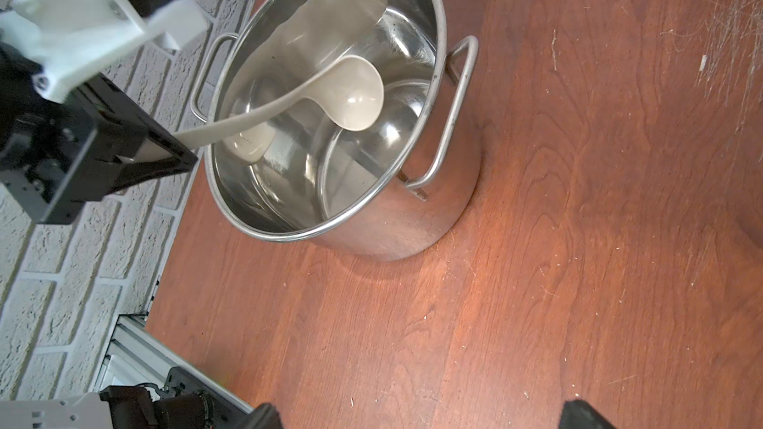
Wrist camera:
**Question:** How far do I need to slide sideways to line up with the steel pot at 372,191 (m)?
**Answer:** 0.040 metres to the left

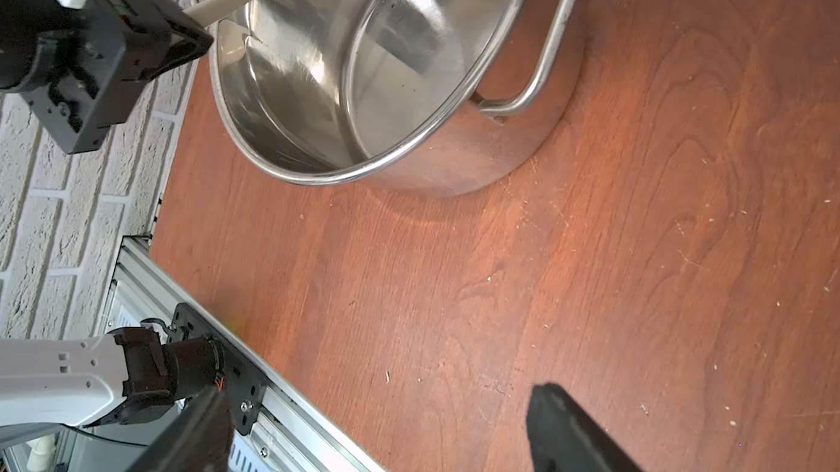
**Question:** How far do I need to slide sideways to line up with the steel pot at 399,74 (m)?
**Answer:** 0.013 metres to the right

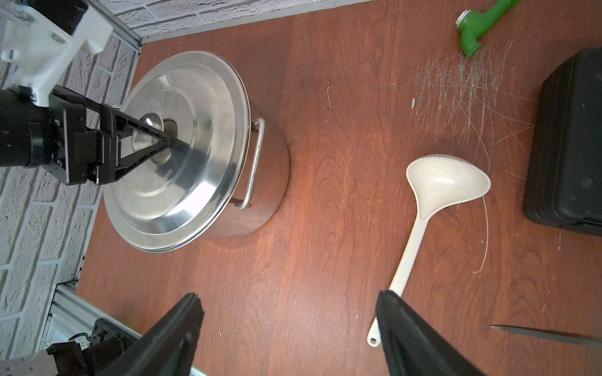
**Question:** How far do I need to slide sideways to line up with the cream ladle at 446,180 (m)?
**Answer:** 0.204 metres to the right

